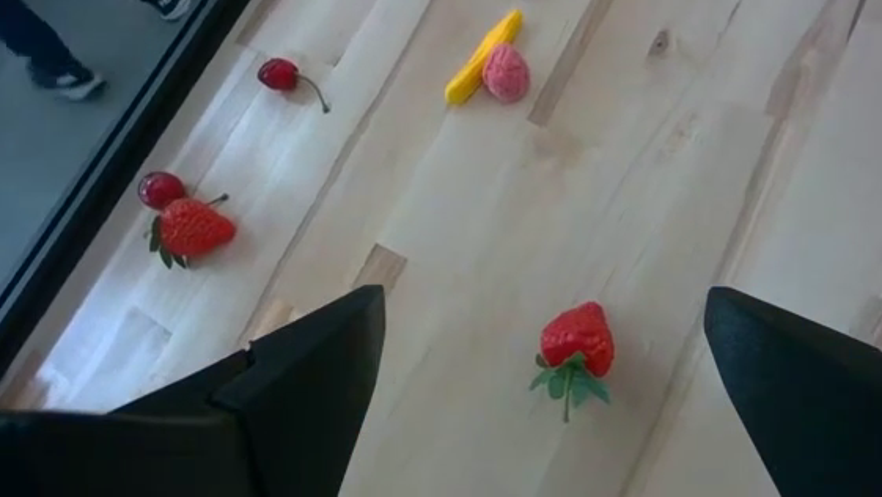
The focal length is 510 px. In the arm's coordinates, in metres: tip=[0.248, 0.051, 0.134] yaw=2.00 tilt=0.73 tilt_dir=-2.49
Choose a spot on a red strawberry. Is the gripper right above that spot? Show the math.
Red strawberry: pixel (576, 346)
Where the gripper would land: (578, 358)
Offset right in the image ≈ -0.001 m
Offset up in the image ≈ 0.005 m
Image right, in the arm's axes = (cos(yaw), sin(yaw)) = (cos(2.00), sin(2.00)) = (-0.416, 0.909)
Image up, in the arm's axes = (-sin(yaw), cos(yaw)) = (-0.909, -0.416)
Move = offset right × image right + offset up × image up = -0.001 × (-0.416, 0.909) + 0.005 × (-0.909, -0.416) = (-0.004, -0.003) m
New position = tip + move = (0.248, 0.051) + (-0.004, -0.003) = (0.244, 0.048) m
Distance to move = √((-0.004)² + (-0.003)²) = 0.005 m
Lined up (within 0.02 m)? 0.005 < 0.02, so yes
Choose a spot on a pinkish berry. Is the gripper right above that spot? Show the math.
Pinkish berry: pixel (508, 74)
Where the gripper would land: (578, 358)
Offset right in the image ≈ -0.030 m
Offset up in the image ≈ 0.147 m
Image right, in the arm's axes = (cos(yaw), sin(yaw)) = (cos(2.00), sin(2.00)) = (-0.416, 0.909)
Image up, in the arm's axes = (-sin(yaw), cos(yaw)) = (-0.909, -0.416)
Move = offset right × image right + offset up × image up = -0.030 × (-0.416, 0.909) + 0.147 × (-0.909, -0.416) = (-0.121, -0.088) m
New position = tip + move = (0.248, 0.051) + (-0.121, -0.088) = (0.127, -0.037) m
Distance to move = √((-0.121)² + (-0.088)²) = 0.150 m
Lined up (within 0.02 m)? 0.150 ≥ 0.02, so no
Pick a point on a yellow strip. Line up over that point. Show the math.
Yellow strip: pixel (483, 54)
Where the gripper would land: (578, 358)
Offset right in the image ≈ -0.045 m
Offset up in the image ≈ 0.166 m
Image right, in the arm's axes = (cos(yaw), sin(yaw)) = (cos(2.00), sin(2.00)) = (-0.416, 0.909)
Image up, in the arm's axes = (-sin(yaw), cos(yaw)) = (-0.909, -0.416)
Move = offset right × image right + offset up × image up = -0.045 × (-0.416, 0.909) + 0.166 × (-0.909, -0.416) = (-0.132, -0.110) m
New position = tip + move = (0.248, 0.051) + (-0.132, -0.110) = (0.116, -0.059) m
Distance to move = √((-0.132)² + (-0.110)²) = 0.172 m
Already lined up (within 0.02 m)? 0.172 ≥ 0.02, so no
